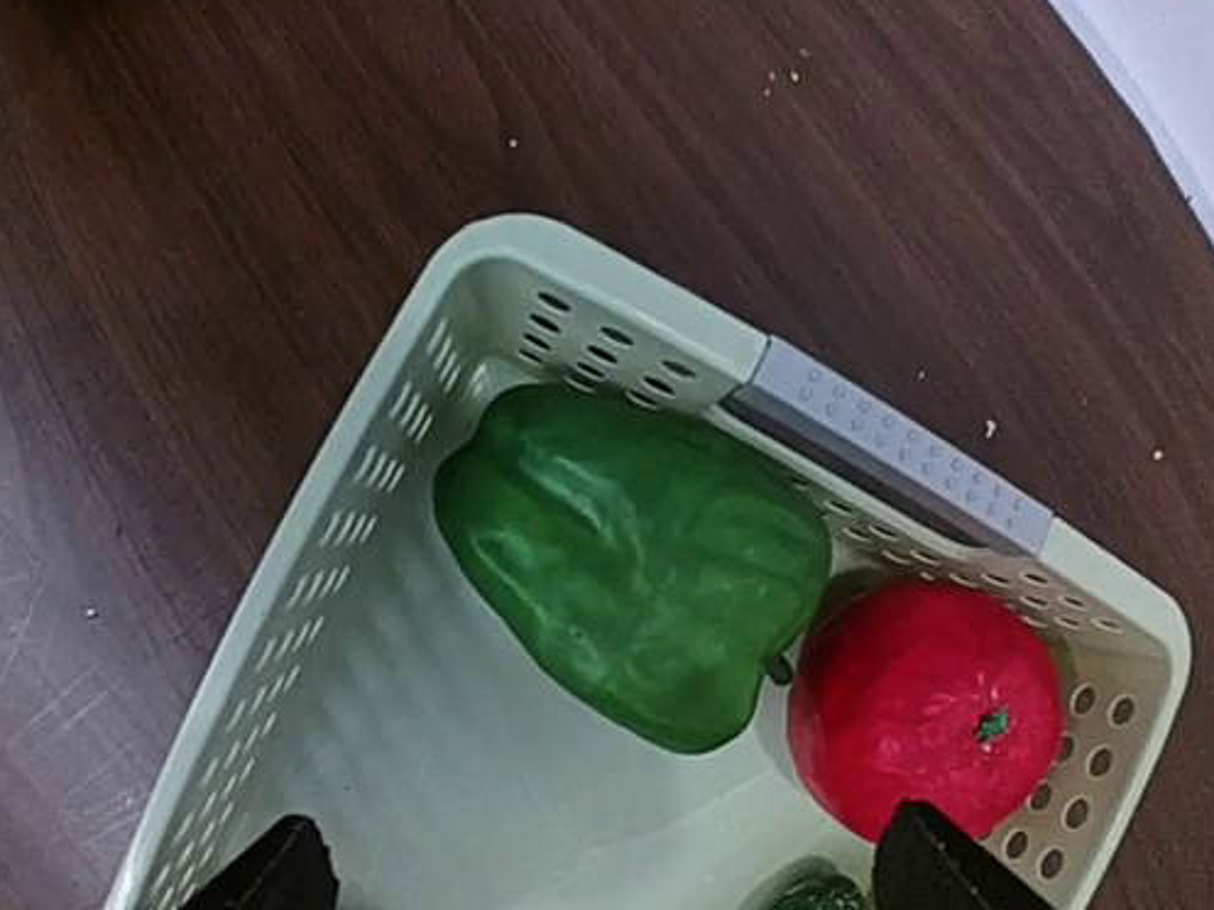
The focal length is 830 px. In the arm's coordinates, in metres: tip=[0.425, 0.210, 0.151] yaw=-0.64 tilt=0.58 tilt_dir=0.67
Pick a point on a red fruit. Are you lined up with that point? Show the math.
Red fruit: at (923, 705)
Spot straight below the gripper: (520, 680)
Offset right in the picture ≈ 0.090 m
Offset up in the picture ≈ -0.002 m
Picture right, in the arm's axes = (cos(yaw), sin(yaw)) = (cos(-0.64), sin(-0.64)) = (0.802, -0.597)
Picture up, in the arm's axes = (-sin(yaw), cos(yaw)) = (0.597, 0.802)
Move = offset right × picture right + offset up × picture up = 0.090 × (0.802, -0.597) + (-0.002) × (0.597, 0.802) = (0.071, -0.055) m
Goal = tip + move = (0.425, 0.210) + (0.071, -0.055) = (0.496, 0.155) m
Distance to move = √(0.071² + (-0.055)²) = 0.090 m
Lined up (within 0.02 m)? 0.090 ≥ 0.02, so no
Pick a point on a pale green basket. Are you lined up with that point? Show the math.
Pale green basket: at (556, 280)
Spot straight below the gripper: (520, 680)
Offset right in the picture ≈ 0.002 m
Offset up in the picture ≈ 0.090 m
Picture right, in the arm's axes = (cos(yaw), sin(yaw)) = (cos(-0.64), sin(-0.64)) = (0.802, -0.597)
Picture up, in the arm's axes = (-sin(yaw), cos(yaw)) = (0.597, 0.802)
Move = offset right × picture right + offset up × picture up = 0.002 × (0.802, -0.597) + 0.090 × (0.597, 0.802) = (0.055, 0.071) m
Goal = tip + move = (0.425, 0.210) + (0.055, 0.071) = (0.480, 0.281) m
Distance to move = √(0.055² + 0.071²) = 0.090 m
Lined up (within 0.02 m)? 0.090 ≥ 0.02, so no
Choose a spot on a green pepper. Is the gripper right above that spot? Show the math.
Green pepper: at (640, 571)
Spot straight below the gripper: (520, 680)
Offset right in the picture ≈ 0.021 m
Offset up in the picture ≈ 0.034 m
Picture right, in the arm's axes = (cos(yaw), sin(yaw)) = (cos(-0.64), sin(-0.64)) = (0.802, -0.597)
Picture up, in the arm's axes = (-sin(yaw), cos(yaw)) = (0.597, 0.802)
Move = offset right × picture right + offset up × picture up = 0.021 × (0.802, -0.597) + 0.034 × (0.597, 0.802) = (0.037, 0.015) m
Goal = tip + move = (0.425, 0.210) + (0.037, 0.015) = (0.462, 0.225) m
Distance to move = √(0.037² + 0.015²) = 0.040 m
Lined up (within 0.02 m)? 0.040 ≥ 0.02, so no
